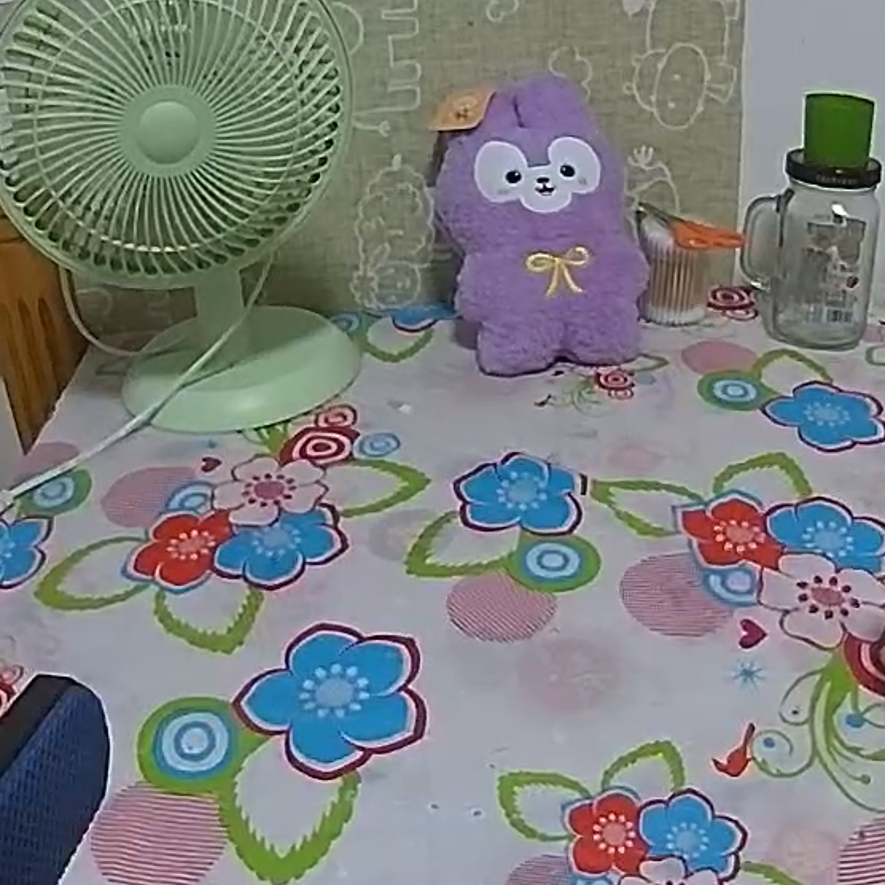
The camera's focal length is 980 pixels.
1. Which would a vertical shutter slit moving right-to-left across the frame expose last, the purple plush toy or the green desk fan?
the green desk fan
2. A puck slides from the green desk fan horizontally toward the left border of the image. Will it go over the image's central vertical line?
no
